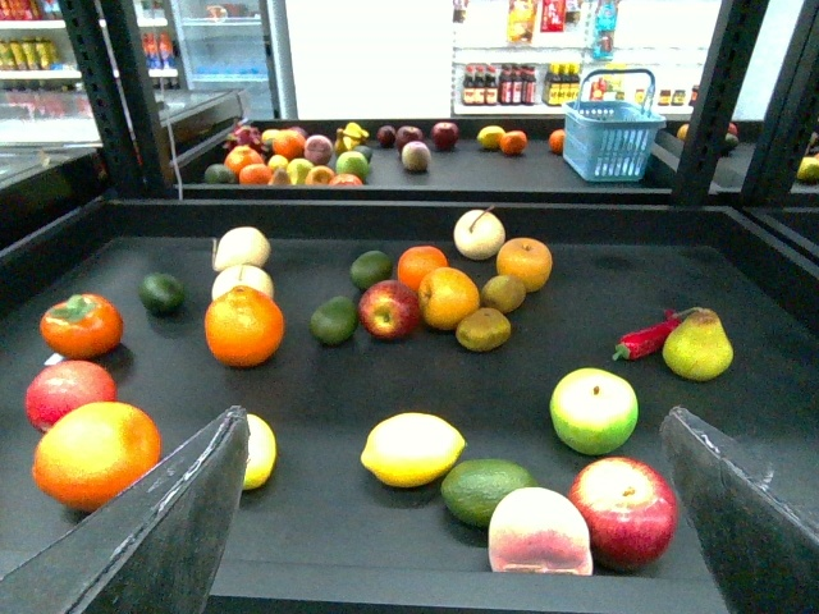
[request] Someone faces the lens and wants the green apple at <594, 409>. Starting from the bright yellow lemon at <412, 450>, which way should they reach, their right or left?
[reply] left
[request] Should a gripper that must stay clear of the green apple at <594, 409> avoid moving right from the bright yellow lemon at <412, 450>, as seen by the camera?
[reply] yes
